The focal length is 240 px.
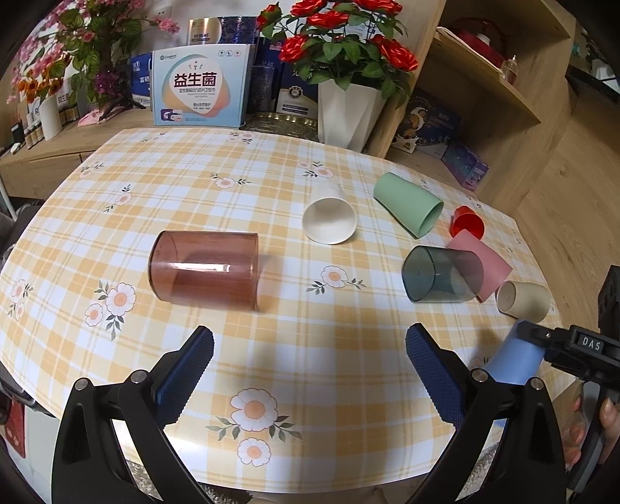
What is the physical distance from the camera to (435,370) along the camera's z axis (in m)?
0.078

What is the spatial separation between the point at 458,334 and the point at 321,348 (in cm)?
18.7

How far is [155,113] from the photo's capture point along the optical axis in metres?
0.476

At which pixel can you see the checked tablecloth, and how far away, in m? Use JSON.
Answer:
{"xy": [271, 349], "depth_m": 0.201}

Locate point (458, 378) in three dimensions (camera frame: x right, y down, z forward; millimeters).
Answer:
(54, 43, 64)

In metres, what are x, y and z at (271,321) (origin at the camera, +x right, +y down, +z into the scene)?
(-0.035, 0.061, 0.218)

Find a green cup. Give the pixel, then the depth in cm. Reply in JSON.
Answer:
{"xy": [408, 209], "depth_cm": 32.6}

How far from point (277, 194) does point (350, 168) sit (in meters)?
0.191

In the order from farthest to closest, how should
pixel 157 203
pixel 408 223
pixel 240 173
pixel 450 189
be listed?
1. pixel 450 189
2. pixel 240 173
3. pixel 408 223
4. pixel 157 203

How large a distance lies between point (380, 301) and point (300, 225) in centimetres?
13.9

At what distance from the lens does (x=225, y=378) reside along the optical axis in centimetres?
17.4

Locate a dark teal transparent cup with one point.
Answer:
(442, 279)

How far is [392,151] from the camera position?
2.168 ft

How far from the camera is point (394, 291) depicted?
0.274m

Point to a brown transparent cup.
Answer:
(204, 271)

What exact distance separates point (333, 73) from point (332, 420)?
21.05 inches

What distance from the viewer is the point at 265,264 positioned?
259mm

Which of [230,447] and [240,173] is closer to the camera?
[230,447]

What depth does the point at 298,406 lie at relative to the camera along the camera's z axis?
0.173m

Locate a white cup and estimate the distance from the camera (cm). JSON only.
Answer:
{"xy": [329, 221], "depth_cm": 28.1}

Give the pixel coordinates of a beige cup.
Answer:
(522, 300)

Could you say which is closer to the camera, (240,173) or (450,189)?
(240,173)

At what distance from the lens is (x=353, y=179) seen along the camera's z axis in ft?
1.392
